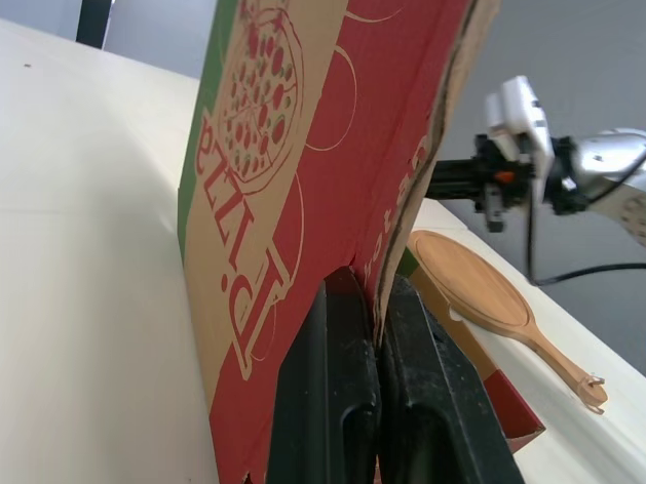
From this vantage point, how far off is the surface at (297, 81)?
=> 14.2 cm.
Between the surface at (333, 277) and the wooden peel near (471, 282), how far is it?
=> 49.8 cm.
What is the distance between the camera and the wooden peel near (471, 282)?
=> 54.0 cm.
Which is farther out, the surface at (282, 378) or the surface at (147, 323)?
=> The surface at (147, 323).
